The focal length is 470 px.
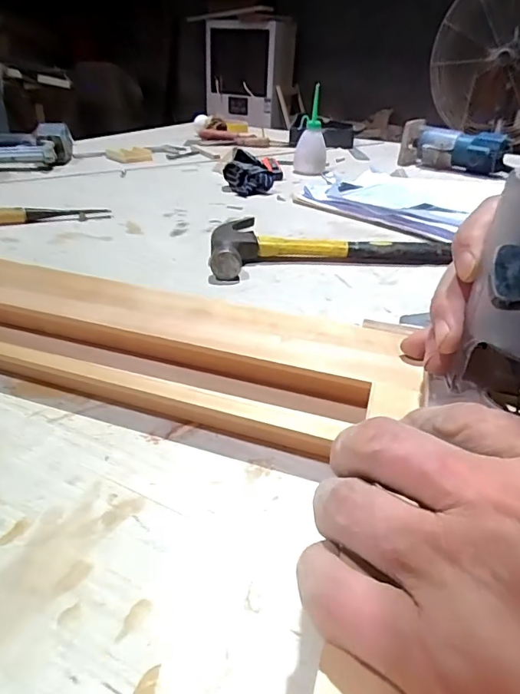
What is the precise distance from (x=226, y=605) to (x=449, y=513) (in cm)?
10.4

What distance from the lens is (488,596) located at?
0.377 ft

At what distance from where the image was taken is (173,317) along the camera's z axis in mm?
305

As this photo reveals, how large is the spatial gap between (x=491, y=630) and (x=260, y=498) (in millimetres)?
139

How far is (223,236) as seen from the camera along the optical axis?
498 mm

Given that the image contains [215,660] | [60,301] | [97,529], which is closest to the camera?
[215,660]

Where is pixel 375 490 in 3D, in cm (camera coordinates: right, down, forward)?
(3.7, 4.6, 15.0)

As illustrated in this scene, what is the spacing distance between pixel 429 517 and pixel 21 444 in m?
0.220

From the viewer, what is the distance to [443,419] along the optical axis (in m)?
0.170

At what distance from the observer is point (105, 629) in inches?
7.06

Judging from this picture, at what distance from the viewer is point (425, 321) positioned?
0.318 metres

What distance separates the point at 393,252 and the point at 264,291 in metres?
0.168

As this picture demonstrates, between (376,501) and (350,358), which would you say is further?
(350,358)

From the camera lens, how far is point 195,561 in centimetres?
20.6

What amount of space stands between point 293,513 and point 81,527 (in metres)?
0.099

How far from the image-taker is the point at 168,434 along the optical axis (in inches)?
10.77

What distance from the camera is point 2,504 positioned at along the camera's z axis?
226 mm

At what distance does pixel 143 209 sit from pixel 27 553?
1.750 feet

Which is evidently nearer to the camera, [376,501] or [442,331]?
[376,501]

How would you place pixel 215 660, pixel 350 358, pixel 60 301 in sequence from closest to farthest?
pixel 215 660 → pixel 350 358 → pixel 60 301

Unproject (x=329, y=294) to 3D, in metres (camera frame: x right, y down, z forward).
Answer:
(0.067, -0.051, 0.457)

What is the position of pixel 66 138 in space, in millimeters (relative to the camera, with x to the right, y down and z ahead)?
(-364, -391, 888)
